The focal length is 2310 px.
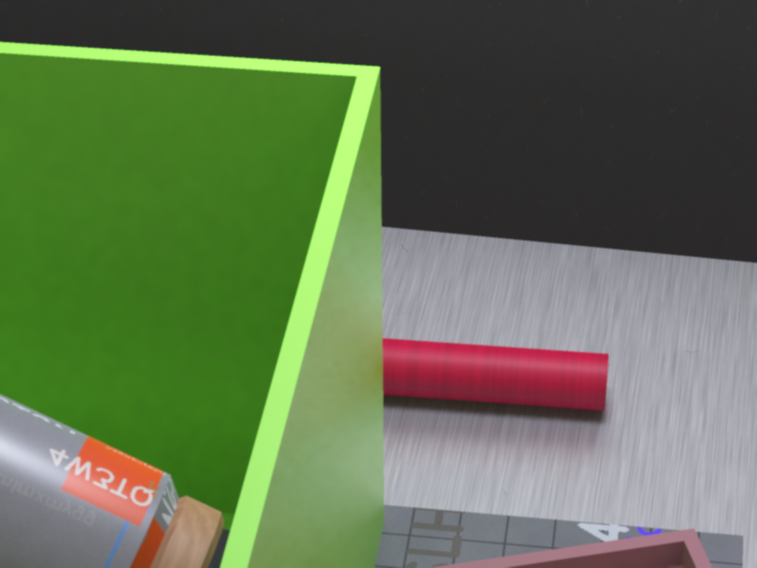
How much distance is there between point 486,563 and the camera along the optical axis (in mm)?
919

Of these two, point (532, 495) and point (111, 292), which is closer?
point (111, 292)

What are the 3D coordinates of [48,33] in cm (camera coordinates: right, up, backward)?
(-18.2, 13.8, -127.0)

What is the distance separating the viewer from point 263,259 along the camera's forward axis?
881mm

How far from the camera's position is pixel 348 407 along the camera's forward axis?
2.679ft

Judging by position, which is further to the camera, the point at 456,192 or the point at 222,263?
the point at 456,192

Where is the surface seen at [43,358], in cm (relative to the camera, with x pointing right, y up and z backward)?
(-13.4, -3.0, -92.6)

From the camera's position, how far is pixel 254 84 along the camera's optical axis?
32.87 inches

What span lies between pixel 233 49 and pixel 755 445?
0.40 metres

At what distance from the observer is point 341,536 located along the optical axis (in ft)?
2.70

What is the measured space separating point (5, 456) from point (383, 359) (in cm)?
38.8

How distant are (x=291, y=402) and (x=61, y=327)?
0.841 feet

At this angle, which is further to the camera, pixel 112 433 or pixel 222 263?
pixel 112 433

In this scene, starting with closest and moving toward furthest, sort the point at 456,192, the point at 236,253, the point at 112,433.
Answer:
the point at 236,253
the point at 112,433
the point at 456,192

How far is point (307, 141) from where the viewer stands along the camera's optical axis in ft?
2.78

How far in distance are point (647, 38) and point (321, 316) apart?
520 millimetres

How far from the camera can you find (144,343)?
0.91 m

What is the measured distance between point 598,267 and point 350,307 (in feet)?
1.07

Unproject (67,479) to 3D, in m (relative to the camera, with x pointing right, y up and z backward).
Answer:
(-0.087, -0.054, -0.642)

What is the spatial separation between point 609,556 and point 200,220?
0.21 meters

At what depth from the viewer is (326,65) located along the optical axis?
832 millimetres

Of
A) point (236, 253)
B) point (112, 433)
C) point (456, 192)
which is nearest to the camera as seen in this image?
point (236, 253)

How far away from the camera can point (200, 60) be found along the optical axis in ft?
2.74
